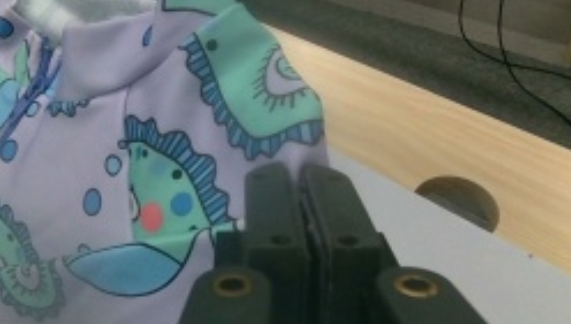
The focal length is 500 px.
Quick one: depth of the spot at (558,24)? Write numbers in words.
one hundred forty-nine centimetres
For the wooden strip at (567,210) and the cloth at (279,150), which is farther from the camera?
the wooden strip
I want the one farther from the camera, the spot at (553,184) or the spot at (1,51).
the spot at (553,184)
